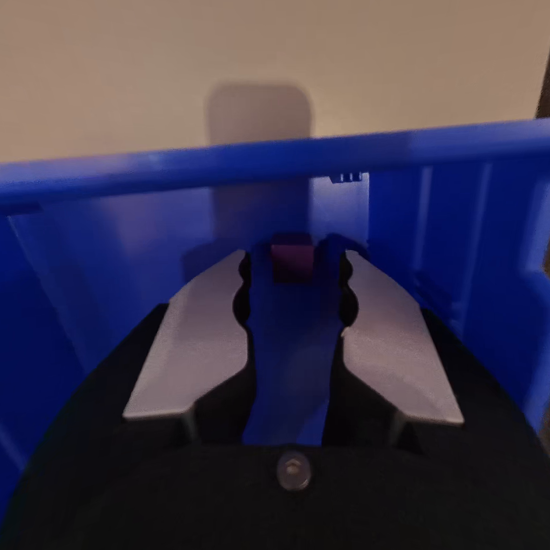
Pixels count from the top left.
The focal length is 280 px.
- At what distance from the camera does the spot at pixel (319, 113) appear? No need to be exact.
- around 13 cm
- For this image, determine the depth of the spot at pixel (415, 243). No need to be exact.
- around 10 cm
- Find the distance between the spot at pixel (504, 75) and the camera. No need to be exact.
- around 12 cm
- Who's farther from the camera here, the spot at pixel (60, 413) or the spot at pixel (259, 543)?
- the spot at pixel (60, 413)
